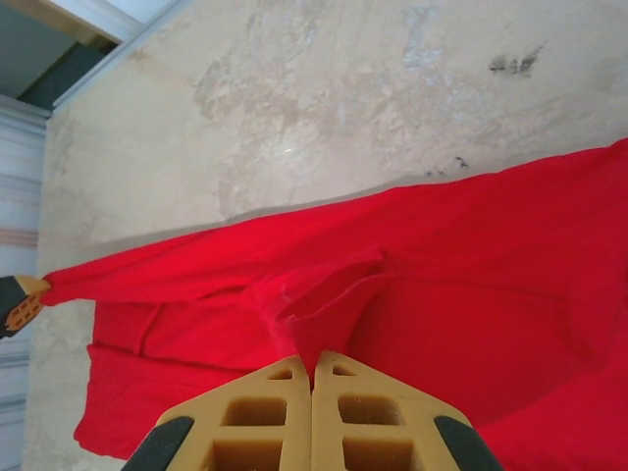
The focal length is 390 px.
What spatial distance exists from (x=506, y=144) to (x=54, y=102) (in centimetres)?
86.5

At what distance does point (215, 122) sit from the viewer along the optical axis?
0.45 metres

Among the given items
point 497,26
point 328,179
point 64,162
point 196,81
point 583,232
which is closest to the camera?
point 583,232

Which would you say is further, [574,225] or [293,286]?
[293,286]

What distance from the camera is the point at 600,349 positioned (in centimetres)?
20.8

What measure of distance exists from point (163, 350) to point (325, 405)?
0.42 metres

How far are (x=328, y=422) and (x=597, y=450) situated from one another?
0.739 ft

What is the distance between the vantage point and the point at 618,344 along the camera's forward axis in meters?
0.20

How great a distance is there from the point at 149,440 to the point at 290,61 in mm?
392

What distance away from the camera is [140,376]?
447 mm

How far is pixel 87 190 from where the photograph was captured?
0.62 m

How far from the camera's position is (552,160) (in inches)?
9.34

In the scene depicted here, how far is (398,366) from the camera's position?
26.7cm

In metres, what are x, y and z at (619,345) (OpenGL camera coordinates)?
(0.165, -0.060, -0.205)

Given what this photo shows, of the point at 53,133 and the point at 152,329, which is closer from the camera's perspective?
the point at 152,329

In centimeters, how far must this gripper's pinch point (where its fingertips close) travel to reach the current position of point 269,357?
26.8

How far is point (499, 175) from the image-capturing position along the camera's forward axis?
0.25 m

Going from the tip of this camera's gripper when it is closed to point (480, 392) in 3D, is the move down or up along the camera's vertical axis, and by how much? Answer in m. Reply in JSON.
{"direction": "down", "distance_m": 0.064}

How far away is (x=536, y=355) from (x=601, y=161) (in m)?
0.12

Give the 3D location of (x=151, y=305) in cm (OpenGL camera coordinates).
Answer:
(-18.8, -8.5, -45.2)

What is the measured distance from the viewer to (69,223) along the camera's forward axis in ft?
2.09

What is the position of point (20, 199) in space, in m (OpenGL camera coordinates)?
(-0.569, 0.065, -0.747)

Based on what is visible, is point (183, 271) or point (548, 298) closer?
point (548, 298)

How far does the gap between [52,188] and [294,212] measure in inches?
22.63

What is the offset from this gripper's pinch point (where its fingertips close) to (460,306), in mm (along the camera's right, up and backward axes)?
(97, -14, -159)

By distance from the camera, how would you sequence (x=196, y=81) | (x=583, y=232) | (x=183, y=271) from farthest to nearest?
(x=196, y=81) > (x=183, y=271) > (x=583, y=232)

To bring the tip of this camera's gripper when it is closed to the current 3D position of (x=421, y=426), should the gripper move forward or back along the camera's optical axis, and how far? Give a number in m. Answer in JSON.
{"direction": "back", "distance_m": 0.033}
